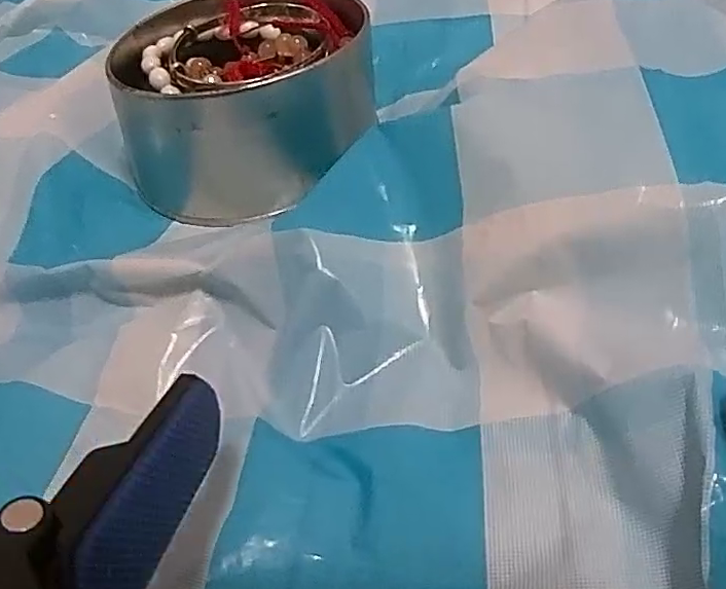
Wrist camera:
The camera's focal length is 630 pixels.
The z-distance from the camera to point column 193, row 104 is 0.18 m.
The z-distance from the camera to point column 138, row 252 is 0.19 m.
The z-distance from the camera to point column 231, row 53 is 0.23 m.
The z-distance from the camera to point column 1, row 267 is 0.20 m.
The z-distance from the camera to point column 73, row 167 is 0.22 m.
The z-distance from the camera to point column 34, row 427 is 0.16 m.
